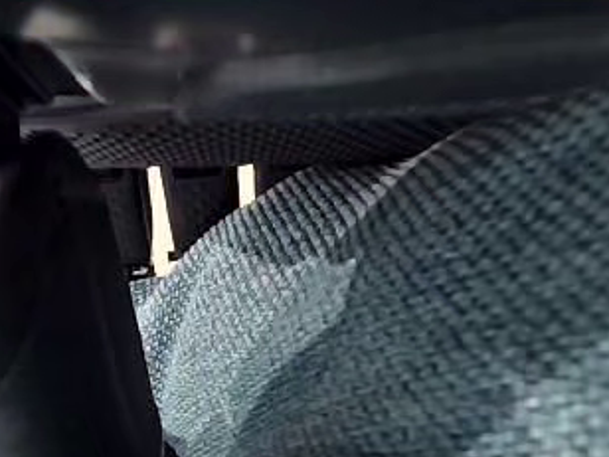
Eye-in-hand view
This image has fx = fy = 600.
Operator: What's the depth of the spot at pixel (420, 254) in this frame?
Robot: About 0.072 m
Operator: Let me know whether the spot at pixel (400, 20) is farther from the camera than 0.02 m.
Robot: Yes
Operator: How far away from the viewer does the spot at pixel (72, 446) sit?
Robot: About 0.057 m
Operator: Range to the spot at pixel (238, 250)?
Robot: About 0.099 m
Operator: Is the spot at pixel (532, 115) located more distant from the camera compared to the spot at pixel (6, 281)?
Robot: Yes
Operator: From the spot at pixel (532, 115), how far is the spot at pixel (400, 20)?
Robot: About 0.026 m
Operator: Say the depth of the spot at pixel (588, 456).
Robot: About 0.056 m
